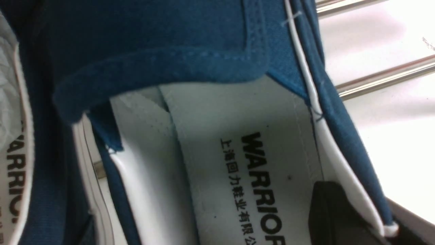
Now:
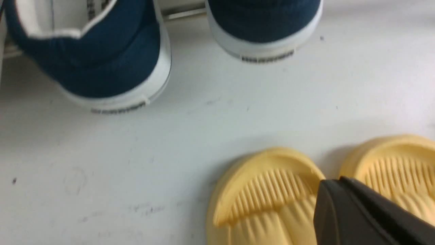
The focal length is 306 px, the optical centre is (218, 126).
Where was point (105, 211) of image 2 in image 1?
out of view
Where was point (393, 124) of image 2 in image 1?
out of view
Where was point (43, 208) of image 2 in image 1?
out of view
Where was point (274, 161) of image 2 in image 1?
out of view
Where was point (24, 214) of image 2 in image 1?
out of view
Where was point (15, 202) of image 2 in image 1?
out of view
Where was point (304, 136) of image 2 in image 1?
out of view
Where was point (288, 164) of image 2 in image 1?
out of view
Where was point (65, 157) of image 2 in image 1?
out of view
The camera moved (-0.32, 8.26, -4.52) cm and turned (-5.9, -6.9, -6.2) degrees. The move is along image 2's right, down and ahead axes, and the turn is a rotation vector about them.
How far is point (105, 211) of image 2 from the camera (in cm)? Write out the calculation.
Same point in image 1: out of view, so can't triangulate
Depth ≈ 25.0 cm
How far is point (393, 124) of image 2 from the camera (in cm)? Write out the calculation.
Same point in image 1: out of view, so can't triangulate
Depth ≈ 25.8 cm
